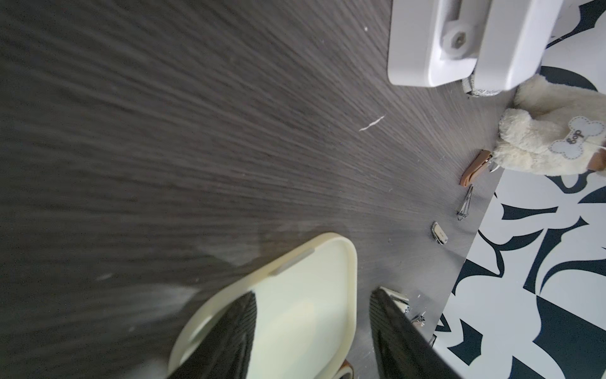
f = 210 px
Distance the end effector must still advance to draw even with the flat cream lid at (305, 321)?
Along where the gripper points, the separation between its tips and the flat cream lid at (305, 321) is 13 mm.
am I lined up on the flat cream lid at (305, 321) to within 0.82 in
No.
